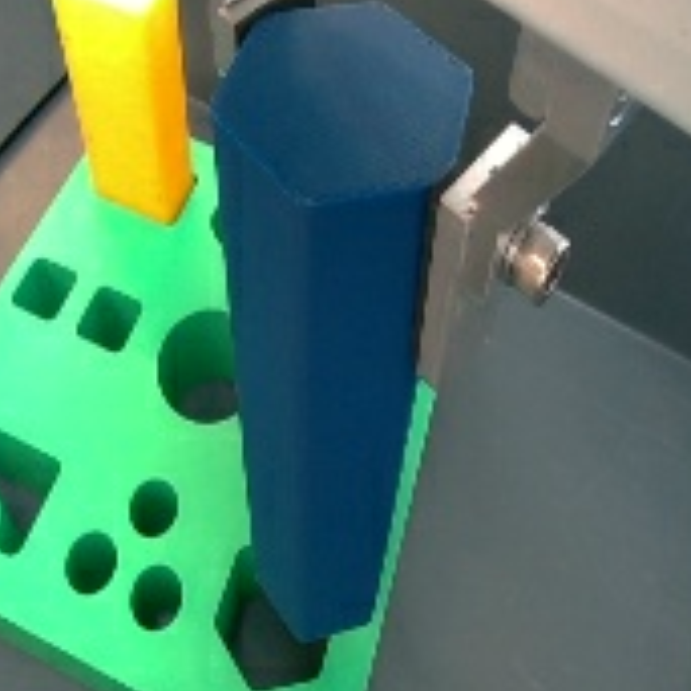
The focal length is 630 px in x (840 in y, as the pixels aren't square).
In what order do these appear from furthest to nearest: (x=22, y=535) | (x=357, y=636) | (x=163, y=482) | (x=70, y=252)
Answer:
(x=70, y=252), (x=22, y=535), (x=163, y=482), (x=357, y=636)

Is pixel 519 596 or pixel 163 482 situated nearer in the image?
pixel 163 482

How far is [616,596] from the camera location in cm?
34.0

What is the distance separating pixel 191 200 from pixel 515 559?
0.780ft

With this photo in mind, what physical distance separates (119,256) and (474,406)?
0.709ft

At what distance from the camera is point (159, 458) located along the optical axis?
0.961 ft

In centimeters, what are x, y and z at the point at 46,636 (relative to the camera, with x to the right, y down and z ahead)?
(-12.4, 9.0, 25.2)

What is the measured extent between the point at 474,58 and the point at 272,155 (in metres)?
0.309

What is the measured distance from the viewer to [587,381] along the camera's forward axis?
401mm

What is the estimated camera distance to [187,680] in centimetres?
25.1

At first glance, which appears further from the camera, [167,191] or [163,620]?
[167,191]

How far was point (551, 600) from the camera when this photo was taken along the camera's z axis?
33.5cm

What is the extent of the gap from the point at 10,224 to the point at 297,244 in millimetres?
361

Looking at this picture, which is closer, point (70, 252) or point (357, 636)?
point (357, 636)

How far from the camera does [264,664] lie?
299 mm

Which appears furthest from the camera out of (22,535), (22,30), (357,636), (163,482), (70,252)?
(22,30)

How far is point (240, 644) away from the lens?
11.89 inches

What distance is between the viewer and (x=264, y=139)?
0.120 meters

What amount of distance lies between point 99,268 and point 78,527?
113 millimetres

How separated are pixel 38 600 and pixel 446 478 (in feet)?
0.704

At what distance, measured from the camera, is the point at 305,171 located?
0.379 feet

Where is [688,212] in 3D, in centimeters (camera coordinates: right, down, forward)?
(20.4, -5.9, 38.0)

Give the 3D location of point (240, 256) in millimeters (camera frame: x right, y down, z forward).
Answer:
(-23, -15, 139)
